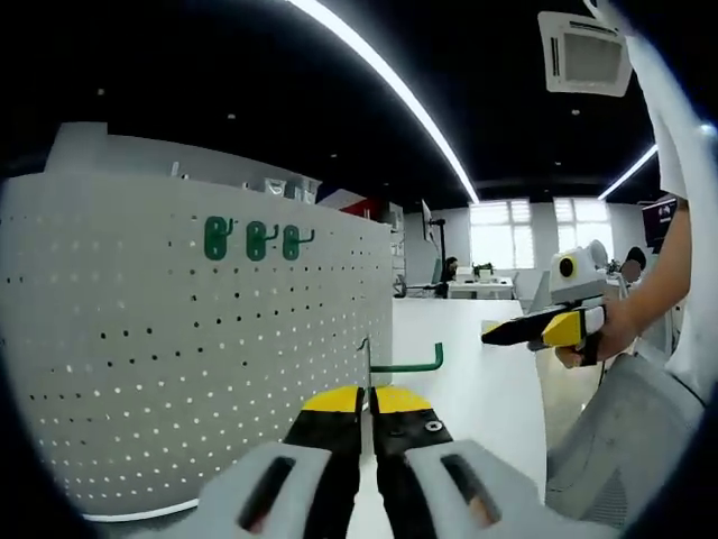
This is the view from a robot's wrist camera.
Q1. Does pixel column 239, row 375 fall at a range of less than 0.13 m from the camera? True or false?
A1. False.

Q2. From the camera's point of view, is pixel column 232, row 371 or pixel column 440, row 339 farther away?
A2. Pixel column 440, row 339.

Q3. Estimate how far from the lens pixel column 295, row 190 is. Give it in m.
A3. Roughly 2.663 m.

Q4. If I'm looking through this camera, how far away is pixel column 268, row 417 (m)?
A4. Roughly 0.247 m.

Q5. I'd like the distance from the camera to pixel column 173, row 226. Give it in m.
A5. Roughly 0.165 m.

Q6. What's the distance from my viewpoint to pixel column 240, row 423 (m)?
A6. Roughly 0.213 m.

